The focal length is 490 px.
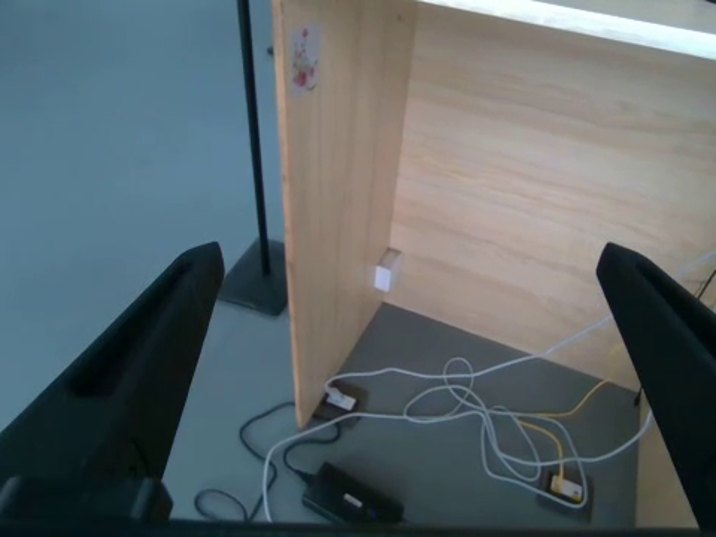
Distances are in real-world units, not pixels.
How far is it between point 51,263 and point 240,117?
98.9cm

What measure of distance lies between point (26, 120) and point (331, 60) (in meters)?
1.999

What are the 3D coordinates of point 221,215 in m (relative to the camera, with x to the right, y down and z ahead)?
(-0.477, -0.183, 1.758)

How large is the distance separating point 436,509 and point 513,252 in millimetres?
617

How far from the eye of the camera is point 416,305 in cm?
143.2

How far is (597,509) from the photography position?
108.3cm

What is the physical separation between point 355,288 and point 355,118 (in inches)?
17.79

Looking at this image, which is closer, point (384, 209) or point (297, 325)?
point (297, 325)

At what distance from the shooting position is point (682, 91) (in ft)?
2.831

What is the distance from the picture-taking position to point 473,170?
1.113 m

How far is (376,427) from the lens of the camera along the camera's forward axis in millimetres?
1203

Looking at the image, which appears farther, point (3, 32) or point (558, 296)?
point (3, 32)

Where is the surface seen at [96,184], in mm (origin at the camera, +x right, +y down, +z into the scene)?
(-961, -308, 1865)

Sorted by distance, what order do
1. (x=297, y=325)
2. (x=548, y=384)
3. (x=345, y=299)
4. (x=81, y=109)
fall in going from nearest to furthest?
(x=297, y=325) → (x=345, y=299) → (x=548, y=384) → (x=81, y=109)

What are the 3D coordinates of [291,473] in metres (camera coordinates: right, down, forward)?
(-0.151, 0.466, 1.123)

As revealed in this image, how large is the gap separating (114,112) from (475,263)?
5.835ft

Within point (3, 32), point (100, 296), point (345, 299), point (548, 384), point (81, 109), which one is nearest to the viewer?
point (345, 299)

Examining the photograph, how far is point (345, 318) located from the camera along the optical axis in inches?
46.90

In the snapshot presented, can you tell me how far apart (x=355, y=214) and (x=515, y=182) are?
37.0 cm

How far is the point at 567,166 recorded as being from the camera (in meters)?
1.021

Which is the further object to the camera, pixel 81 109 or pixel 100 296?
pixel 81 109

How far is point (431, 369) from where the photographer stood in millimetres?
1317

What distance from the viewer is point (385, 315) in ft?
4.709
